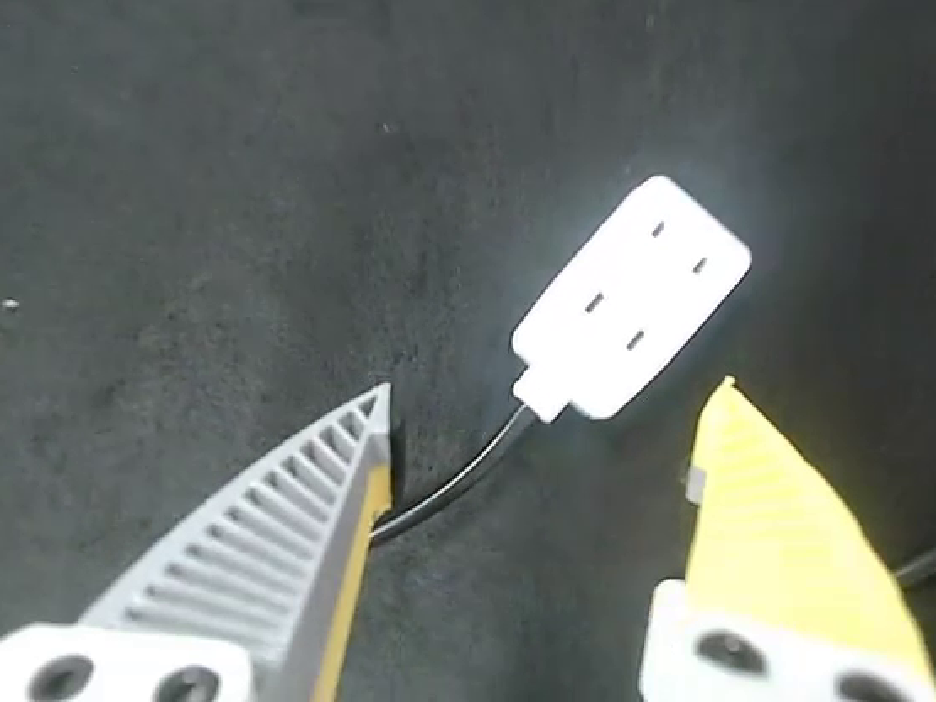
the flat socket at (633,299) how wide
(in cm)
3 centimeters

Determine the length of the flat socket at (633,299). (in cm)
6 centimeters

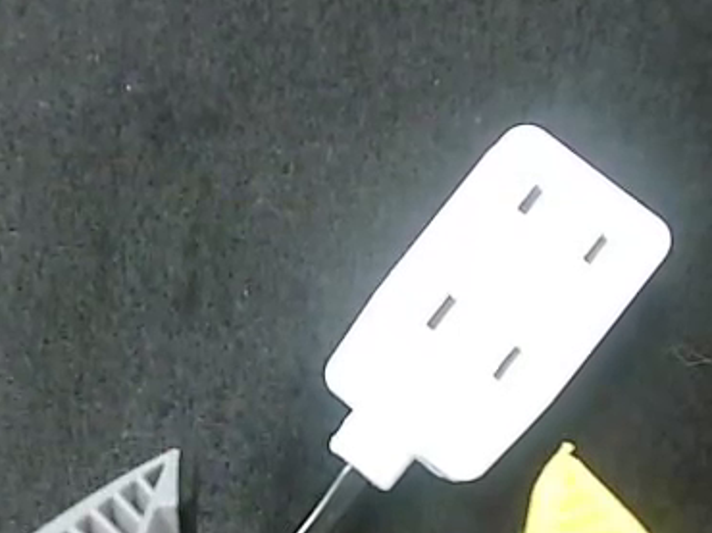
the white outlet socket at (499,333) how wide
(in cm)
3 centimeters

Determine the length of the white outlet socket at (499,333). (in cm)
6 centimeters

